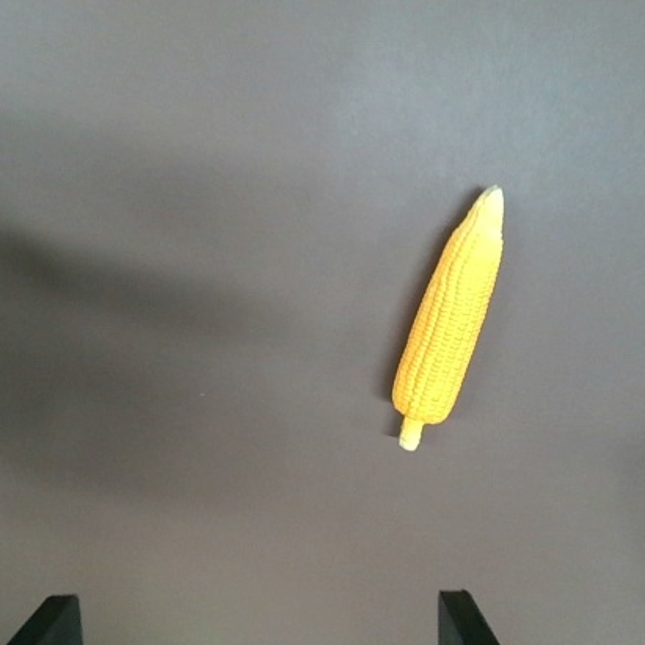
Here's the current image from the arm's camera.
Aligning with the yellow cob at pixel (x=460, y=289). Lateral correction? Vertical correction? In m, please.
Right 0.128 metres; up 0.092 metres

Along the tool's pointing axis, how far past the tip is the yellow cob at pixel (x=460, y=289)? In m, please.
0.287 metres

